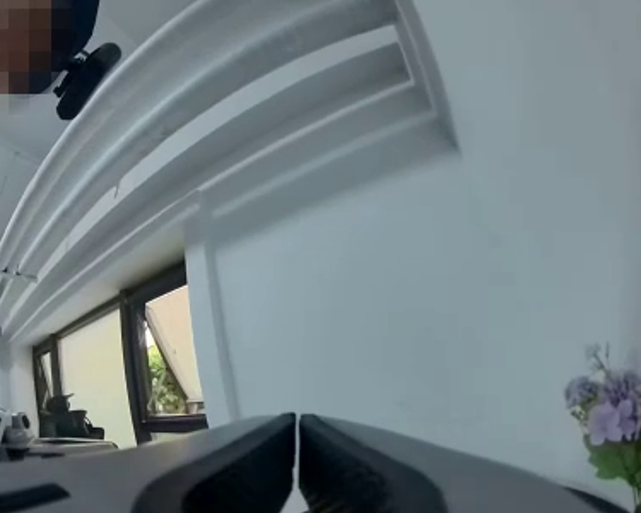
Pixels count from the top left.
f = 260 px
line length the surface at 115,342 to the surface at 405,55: 89.3 inches
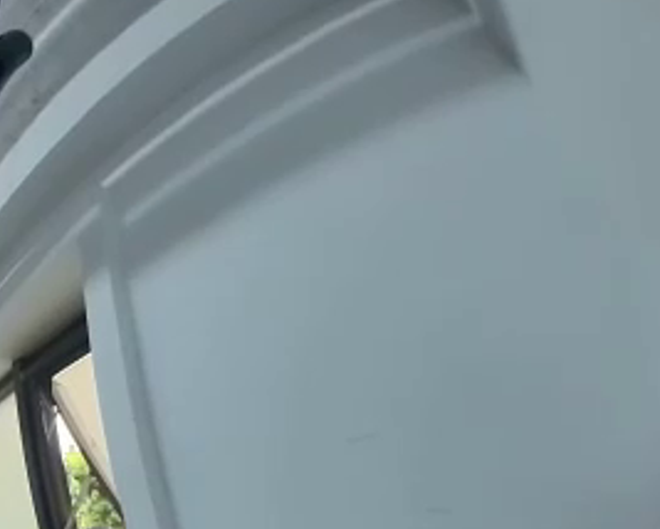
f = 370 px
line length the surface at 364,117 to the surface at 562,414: 23.7 inches
